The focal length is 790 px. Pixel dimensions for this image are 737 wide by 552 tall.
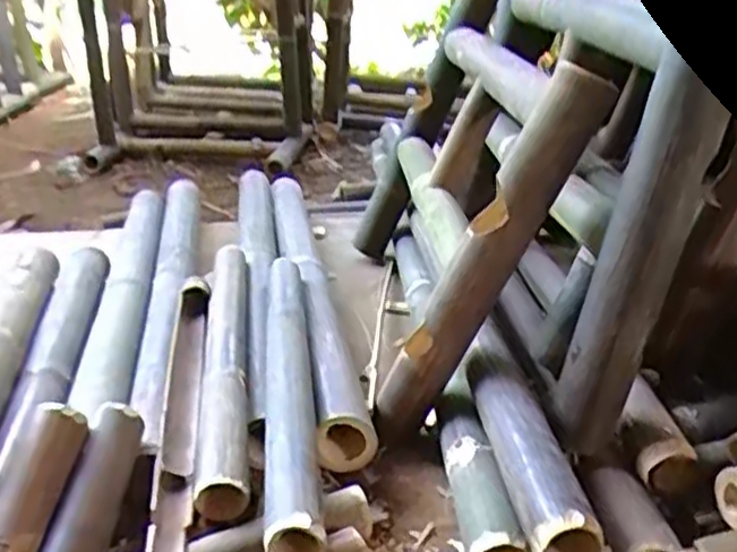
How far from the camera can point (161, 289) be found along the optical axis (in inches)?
50.08

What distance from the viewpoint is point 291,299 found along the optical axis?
1.143 metres

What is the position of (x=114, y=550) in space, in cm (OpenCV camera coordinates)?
(-26.2, 28.3, 81.3)

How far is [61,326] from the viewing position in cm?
113.6

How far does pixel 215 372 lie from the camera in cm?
97.1

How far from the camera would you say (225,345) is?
104.0 centimetres

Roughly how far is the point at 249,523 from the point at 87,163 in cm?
172.3

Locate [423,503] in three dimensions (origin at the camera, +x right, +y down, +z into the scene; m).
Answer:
(0.063, 0.259, 0.896)

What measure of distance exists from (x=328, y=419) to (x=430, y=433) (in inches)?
6.77

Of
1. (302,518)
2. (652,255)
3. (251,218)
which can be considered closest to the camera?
(302,518)

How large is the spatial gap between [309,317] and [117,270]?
0.473 meters

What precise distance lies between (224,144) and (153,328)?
155.6 cm

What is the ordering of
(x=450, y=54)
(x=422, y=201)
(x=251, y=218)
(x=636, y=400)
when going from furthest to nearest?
(x=251, y=218)
(x=450, y=54)
(x=422, y=201)
(x=636, y=400)

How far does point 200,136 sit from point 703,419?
206.4cm

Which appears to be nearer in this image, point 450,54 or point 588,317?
point 588,317

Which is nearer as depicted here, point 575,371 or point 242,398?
point 575,371

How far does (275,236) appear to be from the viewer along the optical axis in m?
1.484

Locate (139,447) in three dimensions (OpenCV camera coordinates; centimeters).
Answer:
(-24.8, 18.6, 85.5)

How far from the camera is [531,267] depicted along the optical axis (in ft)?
4.326

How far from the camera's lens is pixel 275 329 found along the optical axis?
1029mm

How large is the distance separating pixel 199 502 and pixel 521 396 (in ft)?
1.166

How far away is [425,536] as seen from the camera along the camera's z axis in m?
0.849

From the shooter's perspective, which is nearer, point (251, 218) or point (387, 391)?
point (387, 391)
